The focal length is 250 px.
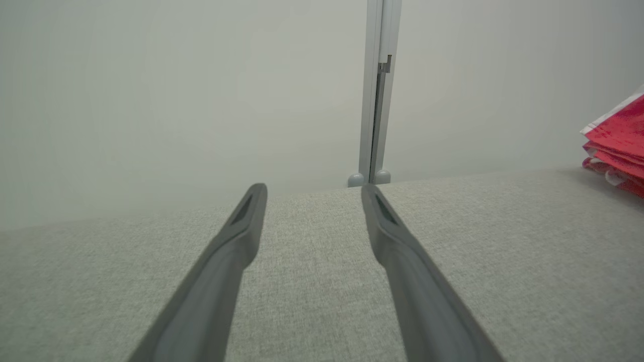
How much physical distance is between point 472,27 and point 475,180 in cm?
39.7

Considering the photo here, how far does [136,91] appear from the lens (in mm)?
447

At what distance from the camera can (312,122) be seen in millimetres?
535

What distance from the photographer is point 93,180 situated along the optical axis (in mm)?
495

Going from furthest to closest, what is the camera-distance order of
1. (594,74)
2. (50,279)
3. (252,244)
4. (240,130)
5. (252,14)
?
(594,74)
(240,130)
(252,14)
(50,279)
(252,244)

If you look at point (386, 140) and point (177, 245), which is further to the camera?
point (386, 140)

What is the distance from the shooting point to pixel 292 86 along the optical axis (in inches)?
19.57

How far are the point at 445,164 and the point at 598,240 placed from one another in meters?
0.479

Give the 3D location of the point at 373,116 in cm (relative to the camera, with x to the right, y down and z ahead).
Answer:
(11.6, -12.5, 56.3)

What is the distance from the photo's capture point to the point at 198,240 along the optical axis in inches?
9.42

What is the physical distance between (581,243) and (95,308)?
379mm

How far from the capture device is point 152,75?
44.2 centimetres

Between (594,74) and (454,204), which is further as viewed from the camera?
(594,74)

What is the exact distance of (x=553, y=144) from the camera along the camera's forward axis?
0.703m

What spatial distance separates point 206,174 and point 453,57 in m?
0.599

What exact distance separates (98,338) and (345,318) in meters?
0.157

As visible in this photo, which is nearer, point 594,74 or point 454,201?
point 454,201

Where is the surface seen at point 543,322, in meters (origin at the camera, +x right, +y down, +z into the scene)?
(0.131, 0.090, 0.139)

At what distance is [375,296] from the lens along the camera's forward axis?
0.165m

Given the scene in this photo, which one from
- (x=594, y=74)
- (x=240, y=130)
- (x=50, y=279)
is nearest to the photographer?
(x=50, y=279)

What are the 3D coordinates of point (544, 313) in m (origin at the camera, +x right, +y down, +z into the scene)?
(0.135, 0.088, 0.143)

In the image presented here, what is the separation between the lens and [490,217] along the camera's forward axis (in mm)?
237

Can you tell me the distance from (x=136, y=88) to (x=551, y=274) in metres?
0.619
